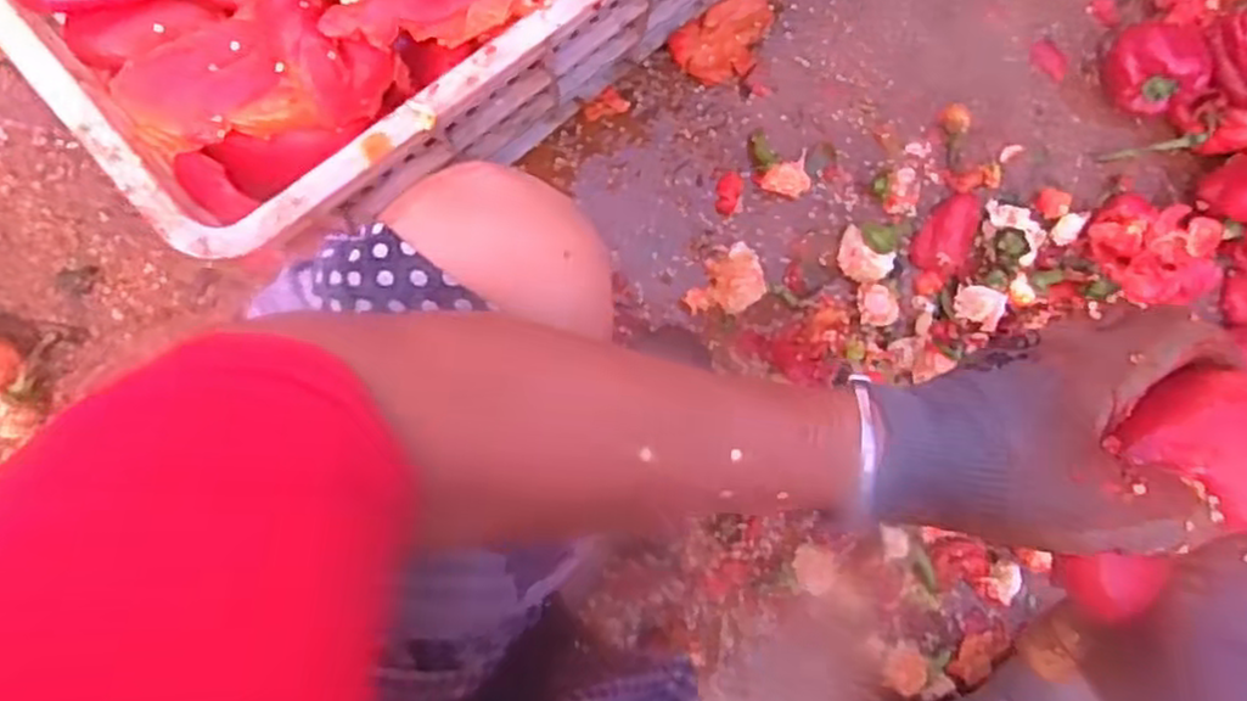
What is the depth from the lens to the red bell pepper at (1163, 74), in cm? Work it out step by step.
Opposite edges: (1101, 68), (1212, 68)
Real size across the line of sight ≈ 9.9 cm
Size in pixels = 1212 − 1101 = 111 px
Focal length ≈ 880 px
Distance from the camera = focal length × real size ÷ size in pixels = 880 × 9.9 ÷ 111 = 78.5 cm
